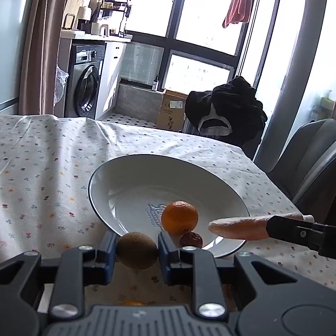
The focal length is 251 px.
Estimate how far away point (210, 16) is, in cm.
227.6
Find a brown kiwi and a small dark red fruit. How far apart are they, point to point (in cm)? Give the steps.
Brown kiwi: at (136, 252), depth ≈ 13.0 cm
Small dark red fruit: at (192, 239), depth ≈ 26.3 cm
Offset in the image plane ≈ 6.6 cm
Depth offset = 26.3 - 13.0 = 13.3 cm
Distance = sqrt(offset in the image plane^2 + depth offset^2) = sqrt(6.6^2 + 13.3^2) = 14.8 cm
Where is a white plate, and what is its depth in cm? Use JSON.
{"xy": [134, 185], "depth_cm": 35.4}
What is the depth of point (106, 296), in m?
0.212
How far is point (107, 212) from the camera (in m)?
0.283
